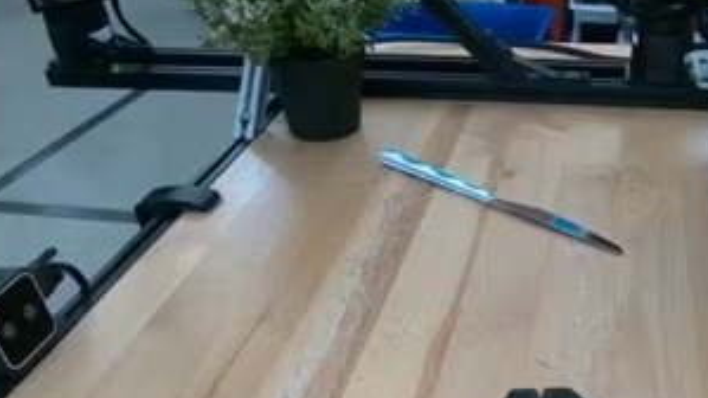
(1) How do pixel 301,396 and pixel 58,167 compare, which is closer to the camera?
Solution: pixel 301,396
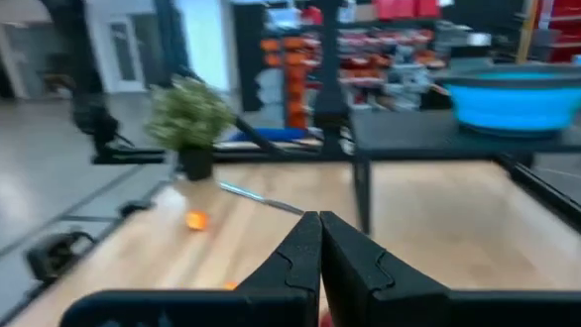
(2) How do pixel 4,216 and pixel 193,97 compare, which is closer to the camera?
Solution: pixel 193,97
